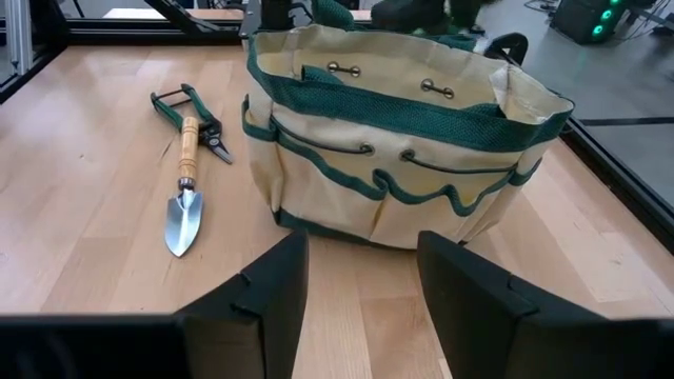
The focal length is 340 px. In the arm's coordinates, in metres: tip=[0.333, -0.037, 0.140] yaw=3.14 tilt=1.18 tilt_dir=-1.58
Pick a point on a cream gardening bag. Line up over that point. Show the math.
Cream gardening bag: at (401, 127)
Going straight down, the gripper lands: below the picture
Gap right in the picture ≈ 0.027 m
Gap up in the picture ≈ 0.097 m
Picture right, in the arm's axes = (cos(yaw), sin(yaw)) = (cos(3.14), sin(3.14)) = (-1.000, 0.002)
Picture up, in the arm's axes = (-sin(yaw), cos(yaw)) = (-0.002, -1.000)
Move = gap right × picture right + gap up × picture up = 0.027 × (-1.000, 0.002) + 0.097 × (-0.002, -1.000) = (-0.027, -0.097) m
New position = tip + move = (0.333, -0.037) + (-0.027, -0.097) = (0.306, -0.134) m
Distance to move = √((-0.027)² + (-0.097)²) = 0.101 m
Lined up before moving (within 0.02 m)? 0.101 ≥ 0.02, so no
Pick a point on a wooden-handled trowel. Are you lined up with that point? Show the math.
Wooden-handled trowel: at (185, 204)
Going straight down, the gripper lands: below the picture
Gap right in the picture ≈ -0.146 m
Gap up in the picture ≈ 0.154 m
Picture right, in the arm's axes = (cos(yaw), sin(yaw)) = (cos(3.14), sin(3.14)) = (-1.000, 0.002)
Picture up, in the arm's axes = (-sin(yaw), cos(yaw)) = (-0.002, -1.000)
Move = gap right × picture right + gap up × picture up = -0.146 × (-1.000, 0.002) + 0.154 × (-0.002, -1.000) = (0.146, -0.154) m
New position = tip + move = (0.333, -0.037) + (0.146, -0.154) = (0.479, -0.191) m
Distance to move = √(0.146² + (-0.154)²) = 0.212 m
Lined up (within 0.02 m)? 0.212 ≥ 0.02, so no
